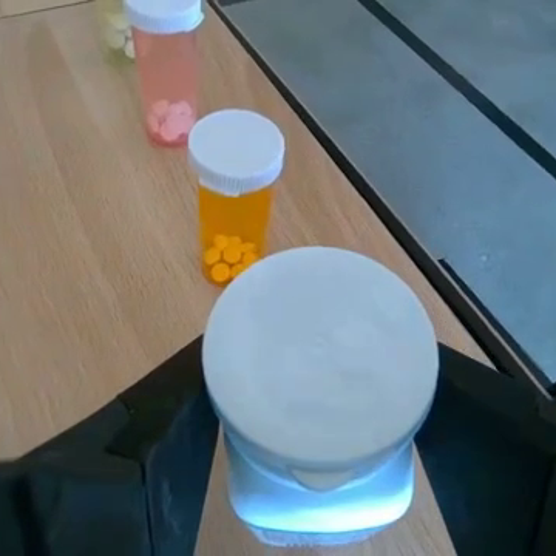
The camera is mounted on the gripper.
Looking at the gripper, is the pink bottle at column 172, row 82 off to its left or its right?
Answer:
Left.
How far apart are the fingertips and the small medicine bottle at column 237, row 139 in cm?
Answer:
6 centimetres.
What is the depth gap between the gripper fingertips and the pink bottle at column 172, row 82, along the approach direction only in cm?
Answer:
11 centimetres.
